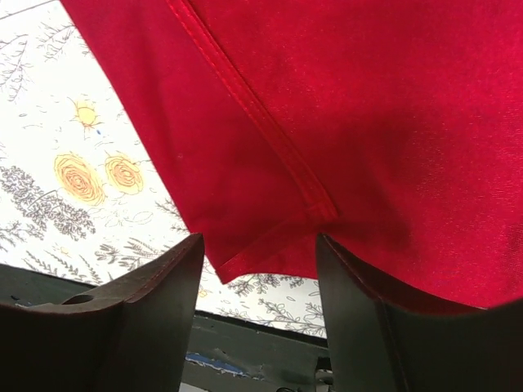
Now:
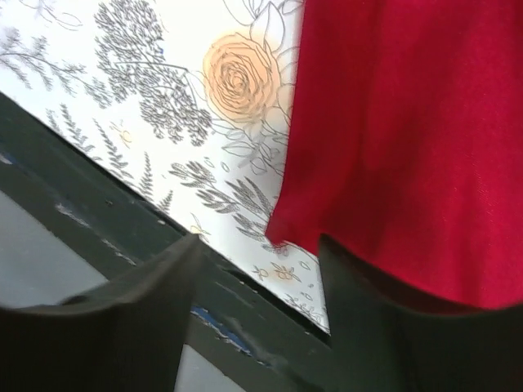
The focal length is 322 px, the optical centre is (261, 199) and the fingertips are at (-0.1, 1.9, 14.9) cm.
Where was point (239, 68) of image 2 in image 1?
[73, 173]
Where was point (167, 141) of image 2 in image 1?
[81, 240]
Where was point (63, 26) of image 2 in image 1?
out of view
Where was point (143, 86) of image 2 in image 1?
[47, 213]
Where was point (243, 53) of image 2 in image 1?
[67, 164]
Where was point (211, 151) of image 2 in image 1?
[102, 231]
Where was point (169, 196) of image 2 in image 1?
[110, 276]
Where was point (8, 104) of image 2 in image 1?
[7, 268]
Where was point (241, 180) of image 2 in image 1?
[129, 241]
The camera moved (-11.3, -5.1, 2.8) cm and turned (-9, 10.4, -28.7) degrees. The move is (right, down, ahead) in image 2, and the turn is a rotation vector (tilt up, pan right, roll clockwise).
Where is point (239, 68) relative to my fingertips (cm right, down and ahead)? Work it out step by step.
In image 1: (73, 173)
Lens distortion: small
Corrected for the turn = (73, 173) rotated by (9, -10.4, 28.7) degrees = (32, -5)
Shift in x = 32 - 239 = -207 px
Pixels from centre = 32 - 261 = -229 px
Depth = (focal length × move right - pixels from centre × move ahead) / shift = (322 × (-11.3) - (-229) × 2.8) / (-207) = (-3638.6 - (-641.2)) / (-207) = -2997.4 / (-207) = 14.5 cm
Right of the camera = (x - centre x) × depth / focal length = (239 - 261) × 14.5 / 322 = -1.0 cm
Down from the camera = (y - centre y) × depth / focal length = (68 - 199) × 14.5 / 322 = -5.9 cm
Offset = (right, down, depth) - fingertips = (-1.0, -5.9, 14.5) - (-0.1, 1.9, 14.9) = (-0.9, -7.8, -0.4) cm
Between the fingers? no
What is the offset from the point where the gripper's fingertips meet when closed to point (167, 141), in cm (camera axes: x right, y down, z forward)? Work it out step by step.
In image 1: (81, 240)
Lens distortion: small
Corrected for the turn = (81, 240) rotated by (9, -10.4, 28.7) degrees = (9, 72)
Shift in x = 9 - 167 = -158 px
Pixels from centre = 9 - 261 = -252 px
Depth = (focal length × move right - pixels from centre × move ahead) / shift = (322 × (-11.3) - (-252) × 2.8) / (-158) = (-3638.6 - (-705.6)) / (-158) = -2933 / (-158) = 18.6 cm
Right of the camera = (x - centre x) × depth / focal length = (167 - 261) × 18.6 / 322 = -5.4 cm
Down from the camera = (y - centre y) × depth / focal length = (141 - 199) × 18.6 / 322 = -3.4 cm
Offset = (right, down, depth) - fingertips = (-5.4, -3.4, 18.6) - (-0.1, 1.9, 14.9) = (-5.3, -5.3, 3.7) cm
Between the fingers? no
